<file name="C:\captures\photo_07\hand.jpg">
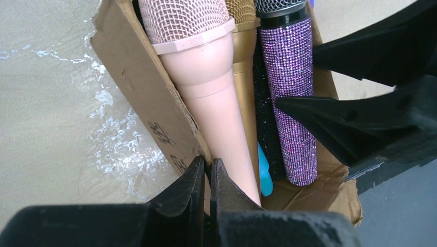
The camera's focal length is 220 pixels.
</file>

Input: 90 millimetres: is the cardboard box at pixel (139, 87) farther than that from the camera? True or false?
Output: True.
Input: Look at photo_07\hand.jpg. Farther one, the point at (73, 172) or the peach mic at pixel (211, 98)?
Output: The point at (73, 172).
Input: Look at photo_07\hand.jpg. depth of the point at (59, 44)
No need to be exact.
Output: 229 millimetres.
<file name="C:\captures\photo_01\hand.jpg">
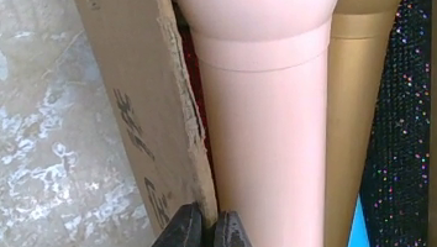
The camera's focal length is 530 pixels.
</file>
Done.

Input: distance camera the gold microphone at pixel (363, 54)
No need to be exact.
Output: 165 millimetres.
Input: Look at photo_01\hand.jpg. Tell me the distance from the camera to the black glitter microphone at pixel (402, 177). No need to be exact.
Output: 259 millimetres.
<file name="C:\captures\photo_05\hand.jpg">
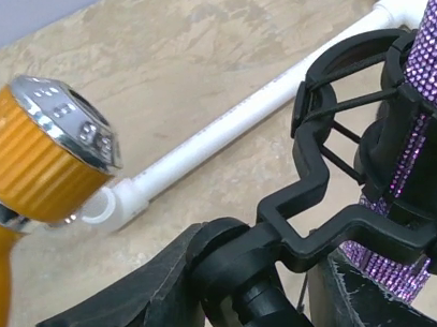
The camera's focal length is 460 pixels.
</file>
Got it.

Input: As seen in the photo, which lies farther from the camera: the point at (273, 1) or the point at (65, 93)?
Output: The point at (273, 1).
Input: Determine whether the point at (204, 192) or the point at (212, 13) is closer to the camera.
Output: The point at (204, 192).
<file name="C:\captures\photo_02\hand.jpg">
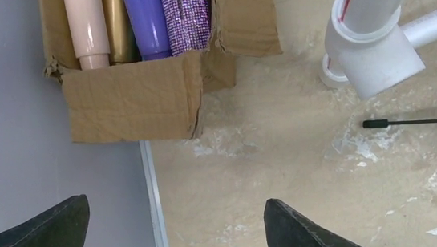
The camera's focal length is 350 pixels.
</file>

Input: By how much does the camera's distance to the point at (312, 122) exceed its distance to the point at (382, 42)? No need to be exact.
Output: 159 millimetres.
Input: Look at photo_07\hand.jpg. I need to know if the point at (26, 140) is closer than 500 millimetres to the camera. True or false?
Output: True.
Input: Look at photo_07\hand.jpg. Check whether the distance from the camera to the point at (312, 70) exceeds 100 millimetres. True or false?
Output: True.
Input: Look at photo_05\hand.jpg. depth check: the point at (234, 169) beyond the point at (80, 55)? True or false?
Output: False.
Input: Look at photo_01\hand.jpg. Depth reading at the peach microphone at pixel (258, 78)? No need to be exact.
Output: 130 millimetres.
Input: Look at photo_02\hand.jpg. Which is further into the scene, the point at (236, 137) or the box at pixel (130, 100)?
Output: The point at (236, 137).
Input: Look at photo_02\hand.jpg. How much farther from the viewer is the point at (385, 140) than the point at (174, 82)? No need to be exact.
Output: 97 millimetres.
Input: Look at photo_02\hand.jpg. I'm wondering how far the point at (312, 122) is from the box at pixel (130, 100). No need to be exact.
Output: 193 millimetres.
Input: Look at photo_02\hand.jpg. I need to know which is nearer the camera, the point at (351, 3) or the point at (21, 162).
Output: The point at (351, 3).
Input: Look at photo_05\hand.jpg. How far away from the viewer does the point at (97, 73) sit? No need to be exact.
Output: 513 millimetres.
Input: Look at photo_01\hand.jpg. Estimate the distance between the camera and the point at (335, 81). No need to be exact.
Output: 167 millimetres.
